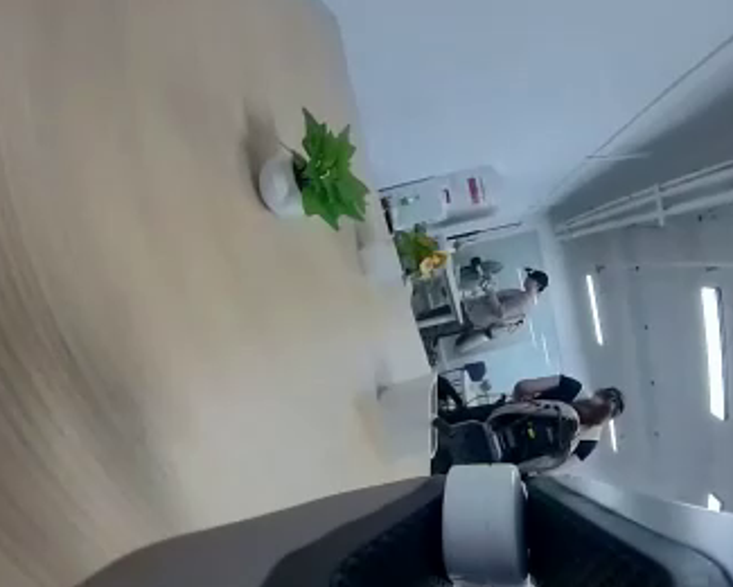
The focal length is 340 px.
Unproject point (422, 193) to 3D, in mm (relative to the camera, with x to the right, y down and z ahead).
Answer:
(390, -749, 2486)

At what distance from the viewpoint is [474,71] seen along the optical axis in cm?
112.7

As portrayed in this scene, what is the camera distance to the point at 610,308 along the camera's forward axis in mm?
5230

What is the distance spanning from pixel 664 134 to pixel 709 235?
1642mm

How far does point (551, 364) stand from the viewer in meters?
5.003

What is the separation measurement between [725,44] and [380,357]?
1.812 metres

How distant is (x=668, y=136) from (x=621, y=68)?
1.758m

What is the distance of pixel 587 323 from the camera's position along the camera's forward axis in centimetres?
487.9

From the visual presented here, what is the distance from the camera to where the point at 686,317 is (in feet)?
10.210

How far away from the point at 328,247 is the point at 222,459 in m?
0.321

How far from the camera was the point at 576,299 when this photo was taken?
4902 millimetres

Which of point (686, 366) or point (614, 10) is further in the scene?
point (686, 366)

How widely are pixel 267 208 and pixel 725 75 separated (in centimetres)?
221.5

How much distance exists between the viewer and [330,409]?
15.15 inches

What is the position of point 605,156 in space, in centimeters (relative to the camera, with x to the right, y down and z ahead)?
(213.2, -135.0, 253.2)

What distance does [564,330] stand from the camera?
4930 millimetres

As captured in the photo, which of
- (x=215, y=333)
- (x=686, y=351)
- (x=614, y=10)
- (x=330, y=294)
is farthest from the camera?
(x=686, y=351)

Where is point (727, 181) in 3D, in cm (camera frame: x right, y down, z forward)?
(243.2, -86.8, 144.5)

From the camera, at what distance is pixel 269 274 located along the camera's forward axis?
34.1cm

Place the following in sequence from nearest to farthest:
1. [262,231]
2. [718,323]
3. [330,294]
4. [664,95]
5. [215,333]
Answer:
[215,333] < [262,231] < [330,294] < [664,95] < [718,323]

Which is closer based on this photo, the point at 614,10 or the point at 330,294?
the point at 330,294

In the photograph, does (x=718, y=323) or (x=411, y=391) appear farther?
(x=718, y=323)

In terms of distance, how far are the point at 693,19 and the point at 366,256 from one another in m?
1.399
